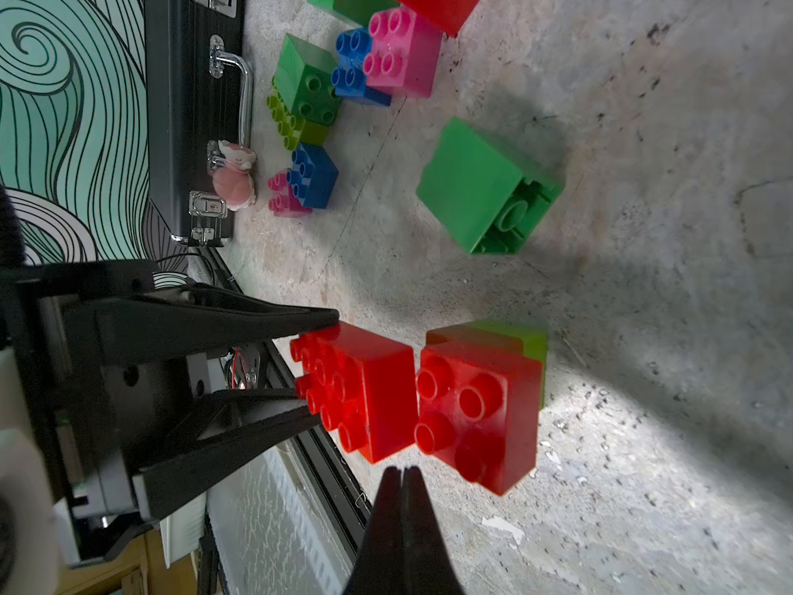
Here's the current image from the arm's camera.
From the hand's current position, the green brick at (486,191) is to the right.
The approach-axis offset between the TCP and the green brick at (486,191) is 2 in.
